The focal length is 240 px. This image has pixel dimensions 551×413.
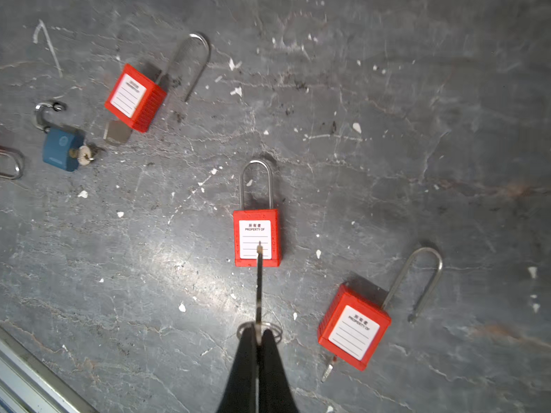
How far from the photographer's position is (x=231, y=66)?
0.716ft

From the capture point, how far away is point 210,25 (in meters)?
0.220

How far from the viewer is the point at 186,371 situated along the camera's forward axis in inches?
9.10

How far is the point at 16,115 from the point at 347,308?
40.8 cm

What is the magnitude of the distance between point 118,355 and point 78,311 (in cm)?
6.5

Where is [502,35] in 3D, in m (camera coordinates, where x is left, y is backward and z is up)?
(-0.167, -0.189, 0.119)

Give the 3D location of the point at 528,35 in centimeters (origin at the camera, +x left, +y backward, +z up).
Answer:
(-18.3, -18.7, 11.7)

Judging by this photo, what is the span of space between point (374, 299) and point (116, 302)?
10.04 inches

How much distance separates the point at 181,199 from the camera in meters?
0.228

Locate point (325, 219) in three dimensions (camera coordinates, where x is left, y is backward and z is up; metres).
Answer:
(-0.042, -0.209, -0.010)

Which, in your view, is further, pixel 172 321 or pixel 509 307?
pixel 172 321

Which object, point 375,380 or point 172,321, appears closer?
point 375,380

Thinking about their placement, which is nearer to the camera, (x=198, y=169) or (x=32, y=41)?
(x=198, y=169)

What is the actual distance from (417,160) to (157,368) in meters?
0.303

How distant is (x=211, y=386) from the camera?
0.228m

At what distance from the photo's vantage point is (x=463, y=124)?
0.194m

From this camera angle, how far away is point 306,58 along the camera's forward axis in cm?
20.9

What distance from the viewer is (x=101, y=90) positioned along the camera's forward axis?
0.239m

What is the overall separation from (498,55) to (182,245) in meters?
0.297

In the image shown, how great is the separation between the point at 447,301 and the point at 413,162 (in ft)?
0.347

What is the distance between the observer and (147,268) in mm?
235
